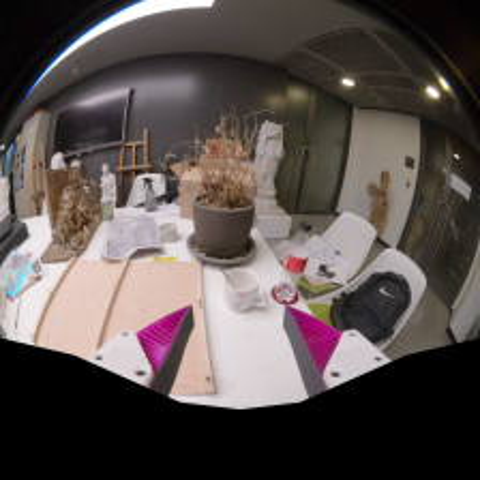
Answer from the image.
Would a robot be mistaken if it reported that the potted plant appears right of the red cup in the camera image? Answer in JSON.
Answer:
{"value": "yes"}
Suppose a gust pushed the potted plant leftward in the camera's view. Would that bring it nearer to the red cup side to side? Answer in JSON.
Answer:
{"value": "no"}
